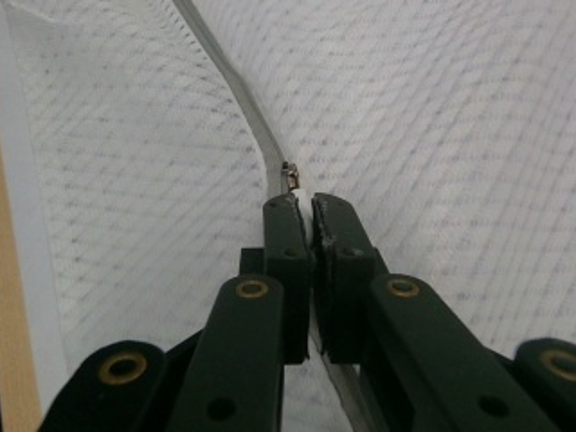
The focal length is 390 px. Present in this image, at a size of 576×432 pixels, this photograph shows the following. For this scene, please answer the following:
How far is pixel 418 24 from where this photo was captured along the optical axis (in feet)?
0.528

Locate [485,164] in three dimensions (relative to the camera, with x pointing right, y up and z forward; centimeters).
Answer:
(6.6, 1.7, 13.2)

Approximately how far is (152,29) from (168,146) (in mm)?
70

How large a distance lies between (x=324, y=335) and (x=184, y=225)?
3.28 inches

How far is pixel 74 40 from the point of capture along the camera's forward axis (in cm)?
19.5

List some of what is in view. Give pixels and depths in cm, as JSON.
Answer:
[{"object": "small metal slider", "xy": [288, 177], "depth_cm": 13.7}]

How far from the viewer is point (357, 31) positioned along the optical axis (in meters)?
0.165

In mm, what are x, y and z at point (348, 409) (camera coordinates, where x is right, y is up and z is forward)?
(15, -47, 96)

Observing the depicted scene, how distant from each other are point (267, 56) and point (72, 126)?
9.4cm

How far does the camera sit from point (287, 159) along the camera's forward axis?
0.147 metres

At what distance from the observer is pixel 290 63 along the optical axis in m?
0.163

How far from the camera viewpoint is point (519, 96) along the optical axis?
0.138 meters

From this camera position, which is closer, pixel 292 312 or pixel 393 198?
pixel 292 312

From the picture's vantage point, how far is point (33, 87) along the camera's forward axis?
19.2cm

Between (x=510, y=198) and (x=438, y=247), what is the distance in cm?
2.9

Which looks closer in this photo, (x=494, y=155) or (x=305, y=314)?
(x=305, y=314)

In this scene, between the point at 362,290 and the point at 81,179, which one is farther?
the point at 81,179

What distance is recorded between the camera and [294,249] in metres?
0.082
